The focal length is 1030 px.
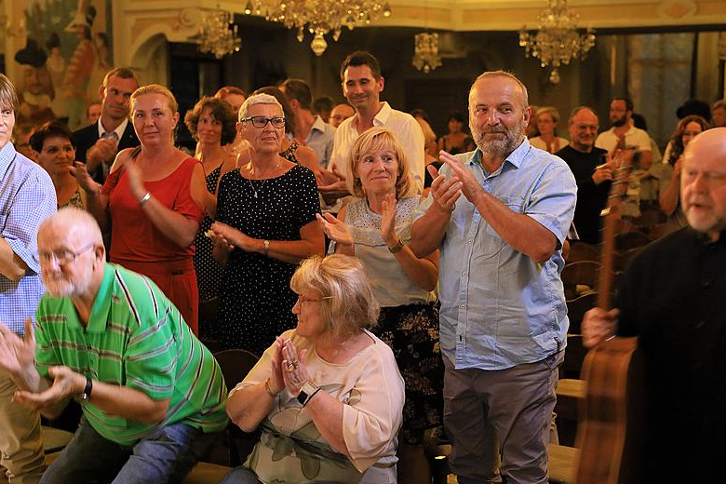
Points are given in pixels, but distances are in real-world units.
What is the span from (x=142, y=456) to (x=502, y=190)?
1432 millimetres

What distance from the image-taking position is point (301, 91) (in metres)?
6.42

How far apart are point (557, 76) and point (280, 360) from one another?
36.8 feet

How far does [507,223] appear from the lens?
10.4 feet

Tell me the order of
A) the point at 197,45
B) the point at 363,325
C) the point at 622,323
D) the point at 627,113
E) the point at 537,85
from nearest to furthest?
the point at 622,323 < the point at 363,325 < the point at 627,113 < the point at 197,45 < the point at 537,85

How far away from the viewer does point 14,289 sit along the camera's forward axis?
3613 mm

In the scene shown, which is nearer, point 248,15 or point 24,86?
point 24,86

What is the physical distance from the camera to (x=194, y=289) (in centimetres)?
420

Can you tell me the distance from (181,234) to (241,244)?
287mm

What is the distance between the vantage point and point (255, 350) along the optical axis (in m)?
3.98

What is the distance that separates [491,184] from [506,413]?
75 cm

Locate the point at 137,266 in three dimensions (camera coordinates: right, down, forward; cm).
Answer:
(-90, 10, 412)

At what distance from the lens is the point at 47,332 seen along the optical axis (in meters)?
3.23

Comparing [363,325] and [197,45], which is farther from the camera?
[197,45]

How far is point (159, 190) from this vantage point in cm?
412

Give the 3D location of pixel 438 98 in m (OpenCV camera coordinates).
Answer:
(1.16, -2.19, 15.68)

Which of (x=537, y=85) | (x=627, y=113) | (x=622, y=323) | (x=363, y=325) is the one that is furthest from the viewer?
(x=537, y=85)

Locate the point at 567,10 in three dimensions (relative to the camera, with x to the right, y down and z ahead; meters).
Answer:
(2.45, -2.78, 12.33)

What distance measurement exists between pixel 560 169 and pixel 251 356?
125 centimetres

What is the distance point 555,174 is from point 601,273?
2.18 feet

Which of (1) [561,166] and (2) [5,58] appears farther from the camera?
(2) [5,58]

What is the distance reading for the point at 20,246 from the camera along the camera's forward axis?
353 cm

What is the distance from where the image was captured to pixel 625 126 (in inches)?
365
